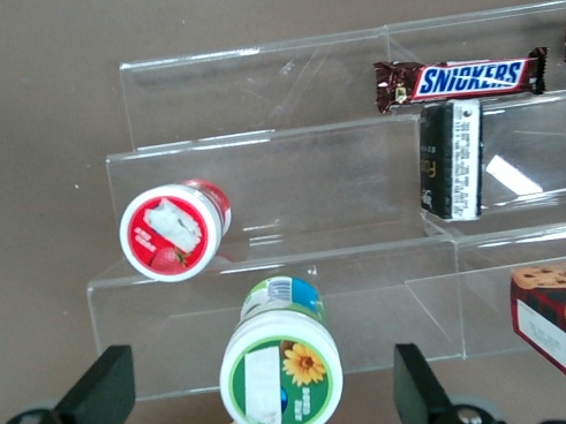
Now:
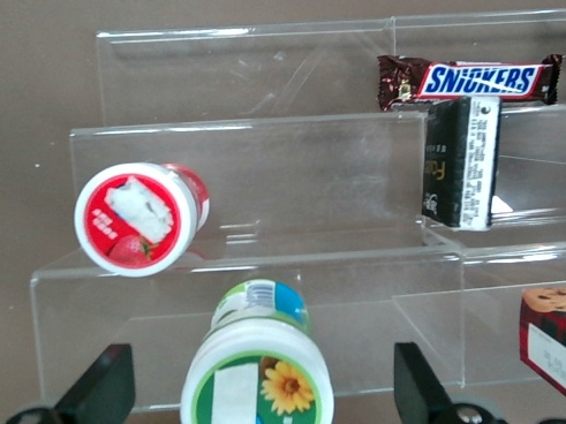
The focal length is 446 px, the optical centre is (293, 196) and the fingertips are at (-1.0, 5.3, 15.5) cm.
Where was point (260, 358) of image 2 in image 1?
[280, 342]
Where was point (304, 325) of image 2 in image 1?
[318, 313]
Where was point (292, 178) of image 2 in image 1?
[302, 183]
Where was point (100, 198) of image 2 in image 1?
[140, 218]
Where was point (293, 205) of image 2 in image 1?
[305, 207]
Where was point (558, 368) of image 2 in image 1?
[541, 336]
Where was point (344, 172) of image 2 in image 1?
[348, 174]
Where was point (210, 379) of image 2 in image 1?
[241, 361]
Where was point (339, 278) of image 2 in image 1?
[347, 270]
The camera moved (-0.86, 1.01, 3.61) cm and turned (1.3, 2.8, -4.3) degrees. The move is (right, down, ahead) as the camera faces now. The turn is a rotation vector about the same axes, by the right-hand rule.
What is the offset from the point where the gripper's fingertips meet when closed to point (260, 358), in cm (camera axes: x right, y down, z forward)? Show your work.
In image 1: (280, 342)
Lens distortion: small, but the parallax is too slight for a reliable depth
Estimated depth: about 15.5 cm
Right of the camera = (x - centre x) * depth / focal length = (260 - 293) * 15.5 / 446 = -1.1 cm
Down from the camera = (y - centre y) * depth / focal length = (358 - 196) * 15.5 / 446 = 5.6 cm
From the fingertips = (right, down, depth) - fingertips = (-1.1, 5.6, 15.5) - (-1.0, 5.3, 15.5) = (-0.1, 0.3, 0.0) cm
Between the fingers? yes
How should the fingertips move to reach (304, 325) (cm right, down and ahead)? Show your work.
In image 1: (318, 313)
Lens distortion: small
With the camera's turn undone = (318, 313) rotated by (-1.3, -2.8, 4.3) degrees = (287, 324)
Disparity in x = 287 - 304 = -17 px
Pixels from centre = 287 - 293 = -6 px
Depth = (focal length * move right - pixels from centre * move ahead) / disparity = (446 * (-0.86) - (-6) * 3.61) / (-17) = (-383.56 - (-21.66)) / (-17) = -361.9 / (-17) = 21.3 cm
Right of the camera = (x - centre x) * depth / focal length = (304 - 293) * 21.3 / 446 = 0.5 cm
Down from the camera = (y - centre y) * depth / focal length = (325 - 196) * 21.3 / 446 = 6.2 cm
From the fingertips = (right, down, depth) - fingertips = (0.5, 6.2, 21.3) - (-1.0, 5.3, 15.5) = (1.5, 0.9, 5.8) cm
Between the fingers? no
